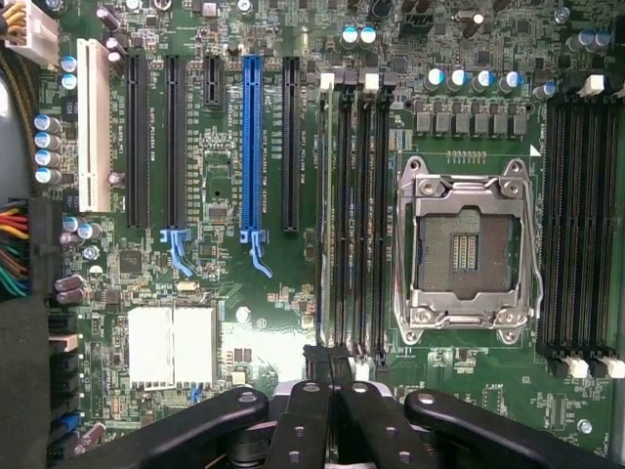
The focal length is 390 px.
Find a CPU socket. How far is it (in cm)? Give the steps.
Location: (467, 274)
Edges: (468, 176), (468, 328)
Size in pixels = 328 - 176 = 152 px
Actual size ≈ 8.3 cm
Depth = focal length * actual size / size in pixels = 390 * 8.3 / 152 = 21.3 cm
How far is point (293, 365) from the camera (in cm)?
21.4
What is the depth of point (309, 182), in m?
0.209
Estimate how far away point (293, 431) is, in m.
0.085
